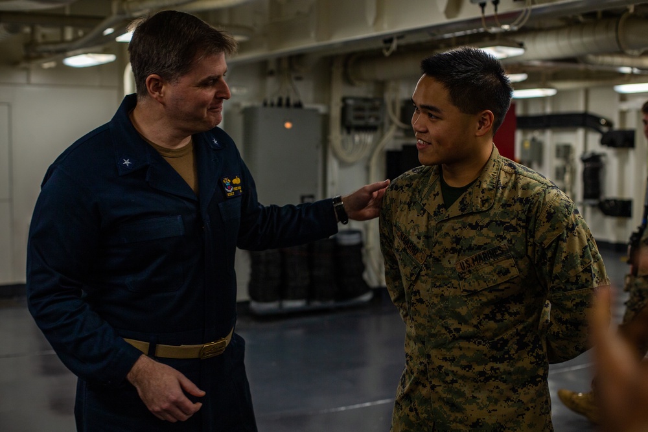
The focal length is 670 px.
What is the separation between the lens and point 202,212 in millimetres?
1902

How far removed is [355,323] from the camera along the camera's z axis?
6699 millimetres

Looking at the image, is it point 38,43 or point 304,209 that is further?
point 38,43

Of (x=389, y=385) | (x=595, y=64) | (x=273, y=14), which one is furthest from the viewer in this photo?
(x=595, y=64)

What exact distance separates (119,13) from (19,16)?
1480 mm

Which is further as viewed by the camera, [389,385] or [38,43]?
[38,43]

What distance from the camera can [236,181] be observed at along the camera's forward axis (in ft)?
6.84

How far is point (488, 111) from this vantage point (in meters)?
1.88

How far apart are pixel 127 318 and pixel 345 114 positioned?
596 cm

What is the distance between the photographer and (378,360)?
5430mm

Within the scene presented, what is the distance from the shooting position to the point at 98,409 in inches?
73.3

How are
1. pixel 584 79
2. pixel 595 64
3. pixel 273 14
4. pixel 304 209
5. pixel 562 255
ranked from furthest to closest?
1. pixel 584 79
2. pixel 595 64
3. pixel 273 14
4. pixel 304 209
5. pixel 562 255

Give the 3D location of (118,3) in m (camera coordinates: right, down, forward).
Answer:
(-1.56, -1.61, 5.05)

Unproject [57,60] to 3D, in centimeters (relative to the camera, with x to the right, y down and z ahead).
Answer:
(-290, -169, 726)

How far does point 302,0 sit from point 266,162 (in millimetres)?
1736

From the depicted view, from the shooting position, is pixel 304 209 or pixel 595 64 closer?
pixel 304 209

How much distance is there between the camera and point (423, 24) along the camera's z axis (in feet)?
14.7

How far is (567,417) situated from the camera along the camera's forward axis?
4203 mm

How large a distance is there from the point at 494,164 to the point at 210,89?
835mm

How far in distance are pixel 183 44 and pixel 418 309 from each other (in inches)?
39.1

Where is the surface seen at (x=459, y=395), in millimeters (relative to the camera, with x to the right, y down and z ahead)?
(374, 494, 1836)

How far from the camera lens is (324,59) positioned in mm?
7656

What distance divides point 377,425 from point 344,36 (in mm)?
2986
